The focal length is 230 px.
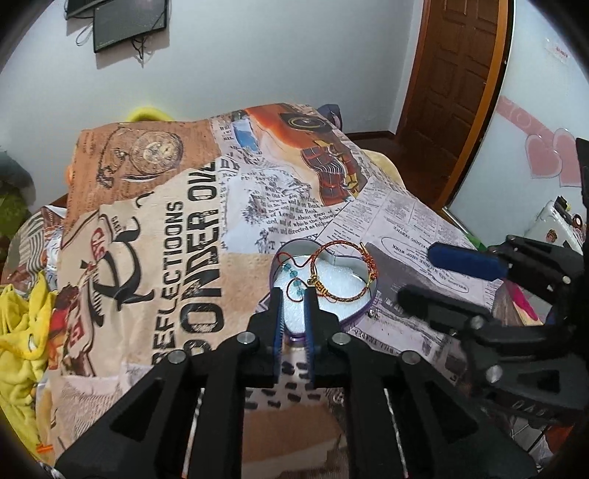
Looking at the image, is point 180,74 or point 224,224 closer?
point 224,224

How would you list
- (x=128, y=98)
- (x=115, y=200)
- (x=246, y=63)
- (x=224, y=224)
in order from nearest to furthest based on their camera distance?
(x=224, y=224), (x=115, y=200), (x=128, y=98), (x=246, y=63)

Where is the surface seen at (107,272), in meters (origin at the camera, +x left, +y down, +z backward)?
(0.203, 0.037, -0.180)

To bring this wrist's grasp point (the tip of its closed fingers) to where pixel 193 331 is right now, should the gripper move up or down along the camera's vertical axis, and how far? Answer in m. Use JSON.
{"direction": "down", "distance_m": 0.046}

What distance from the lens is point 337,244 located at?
0.217m

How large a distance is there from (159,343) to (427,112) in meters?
2.138

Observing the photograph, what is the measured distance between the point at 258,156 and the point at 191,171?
0.666 feet

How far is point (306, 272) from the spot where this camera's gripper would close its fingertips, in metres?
0.084

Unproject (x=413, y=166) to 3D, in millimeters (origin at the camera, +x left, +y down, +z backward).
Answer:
(-1017, -605, -1684)

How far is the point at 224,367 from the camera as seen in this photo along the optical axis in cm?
6.0

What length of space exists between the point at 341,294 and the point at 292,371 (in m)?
0.081

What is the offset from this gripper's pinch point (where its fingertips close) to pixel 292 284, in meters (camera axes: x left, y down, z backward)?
(0.003, 0.008, -0.076)

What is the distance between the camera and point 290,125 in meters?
0.573

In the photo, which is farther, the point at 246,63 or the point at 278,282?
the point at 246,63

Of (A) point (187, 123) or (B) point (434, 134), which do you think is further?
(B) point (434, 134)

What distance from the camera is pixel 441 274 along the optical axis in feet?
0.763

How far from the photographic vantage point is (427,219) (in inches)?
11.93

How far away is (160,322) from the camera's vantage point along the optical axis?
167mm

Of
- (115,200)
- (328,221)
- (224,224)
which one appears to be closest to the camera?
(224,224)

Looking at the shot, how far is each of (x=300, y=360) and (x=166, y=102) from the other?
133.0 cm

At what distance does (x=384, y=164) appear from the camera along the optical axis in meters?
0.497

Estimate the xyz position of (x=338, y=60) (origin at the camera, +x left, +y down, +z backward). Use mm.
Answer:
(-297, -1221, -1193)

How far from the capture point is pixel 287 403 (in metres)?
0.139

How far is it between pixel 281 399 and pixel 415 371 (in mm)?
127

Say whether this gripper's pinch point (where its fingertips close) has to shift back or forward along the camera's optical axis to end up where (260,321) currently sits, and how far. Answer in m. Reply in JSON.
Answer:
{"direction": "back", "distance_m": 0.041}

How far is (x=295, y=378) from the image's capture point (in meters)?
0.159

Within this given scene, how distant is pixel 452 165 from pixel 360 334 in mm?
1883
